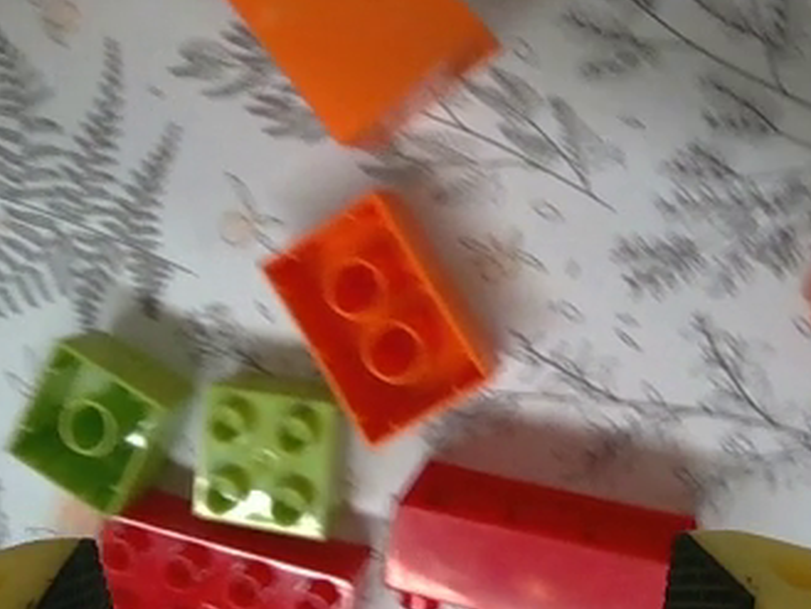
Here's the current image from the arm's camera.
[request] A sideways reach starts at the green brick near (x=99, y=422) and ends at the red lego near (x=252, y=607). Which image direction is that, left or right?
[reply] right
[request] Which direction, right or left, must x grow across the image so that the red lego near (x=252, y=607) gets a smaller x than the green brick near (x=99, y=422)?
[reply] left
